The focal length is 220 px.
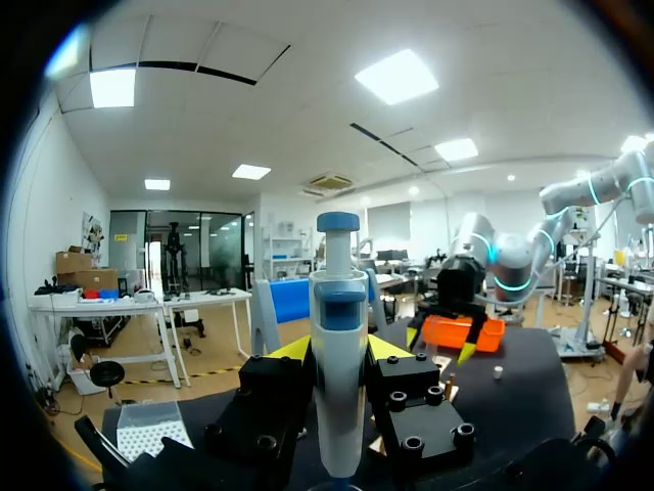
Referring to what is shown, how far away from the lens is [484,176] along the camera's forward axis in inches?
134.06

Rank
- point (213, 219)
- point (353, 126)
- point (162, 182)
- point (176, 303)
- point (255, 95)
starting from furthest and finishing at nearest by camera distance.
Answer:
1. point (213, 219)
2. point (162, 182)
3. point (353, 126)
4. point (255, 95)
5. point (176, 303)

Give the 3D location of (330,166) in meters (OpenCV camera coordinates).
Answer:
(-0.118, -1.611, 3.688)

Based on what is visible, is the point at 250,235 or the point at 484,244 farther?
the point at 250,235

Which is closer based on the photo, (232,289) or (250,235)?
(232,289)

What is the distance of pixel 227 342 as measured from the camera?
2366 mm

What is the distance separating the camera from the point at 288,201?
213.13 inches

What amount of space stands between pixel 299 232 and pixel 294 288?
518.5 cm

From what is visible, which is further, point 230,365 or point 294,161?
point 294,161

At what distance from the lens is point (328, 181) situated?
444.4 cm

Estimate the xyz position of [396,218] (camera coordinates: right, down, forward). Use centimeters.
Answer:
(172.1, -106.9, 603.2)

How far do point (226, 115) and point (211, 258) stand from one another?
14.214 feet

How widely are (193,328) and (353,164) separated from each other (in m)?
3.817

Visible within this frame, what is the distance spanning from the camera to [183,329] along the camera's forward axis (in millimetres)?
2535

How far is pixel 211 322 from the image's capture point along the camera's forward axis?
3058 mm

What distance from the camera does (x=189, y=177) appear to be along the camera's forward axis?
3.387 meters

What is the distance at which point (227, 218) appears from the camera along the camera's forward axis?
5607mm

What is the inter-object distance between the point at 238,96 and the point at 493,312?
3259 mm

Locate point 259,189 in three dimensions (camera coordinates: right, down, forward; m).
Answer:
(-1.847, -1.558, 4.746)

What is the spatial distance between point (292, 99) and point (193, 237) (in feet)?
15.396

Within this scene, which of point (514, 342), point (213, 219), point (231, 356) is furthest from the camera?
point (213, 219)

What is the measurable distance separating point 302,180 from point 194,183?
2421mm

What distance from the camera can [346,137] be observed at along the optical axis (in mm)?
2673
